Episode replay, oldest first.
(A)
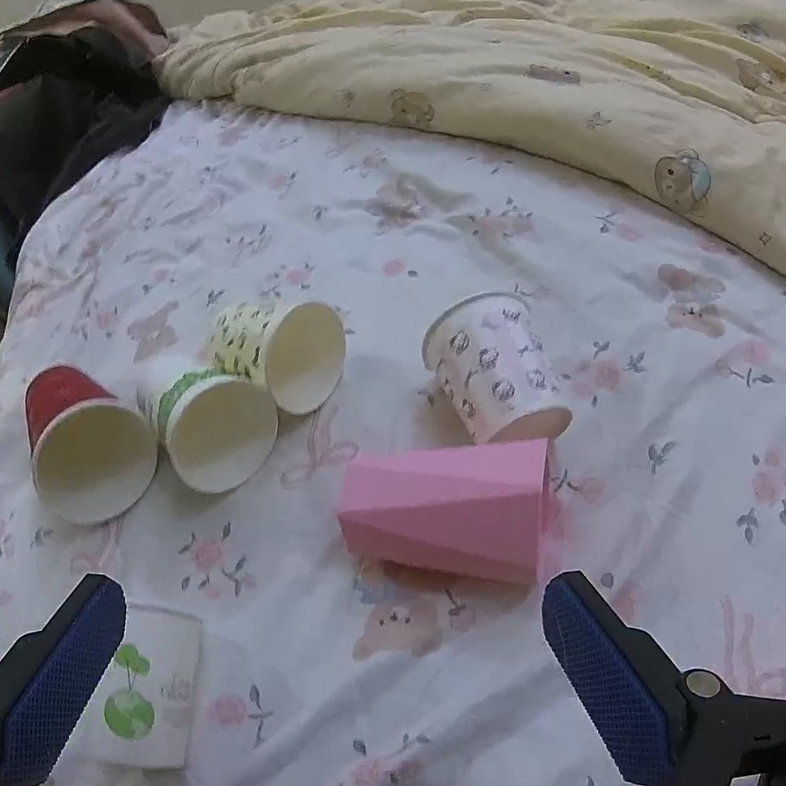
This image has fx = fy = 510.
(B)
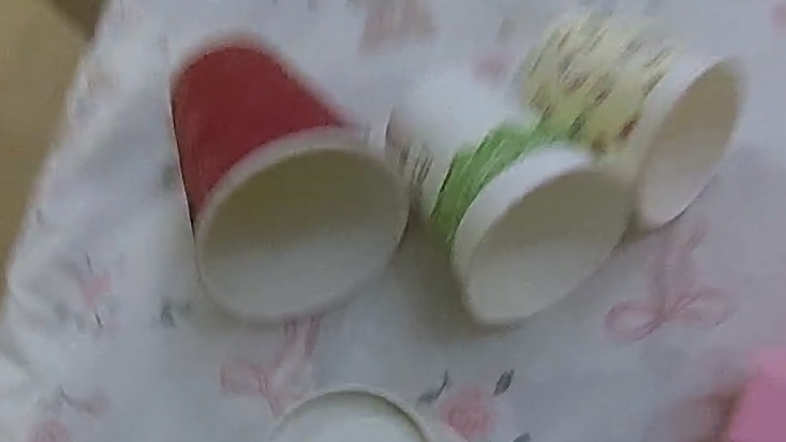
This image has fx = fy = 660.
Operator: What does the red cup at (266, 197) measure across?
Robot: 7.8 centimetres
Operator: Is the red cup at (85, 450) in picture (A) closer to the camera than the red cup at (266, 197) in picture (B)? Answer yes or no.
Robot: no
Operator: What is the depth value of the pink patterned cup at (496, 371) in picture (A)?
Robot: 24.2 centimetres
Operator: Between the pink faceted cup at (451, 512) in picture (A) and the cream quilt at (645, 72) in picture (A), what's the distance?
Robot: 50.1 centimetres
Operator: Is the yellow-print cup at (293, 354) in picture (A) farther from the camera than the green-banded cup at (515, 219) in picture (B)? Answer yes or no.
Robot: yes
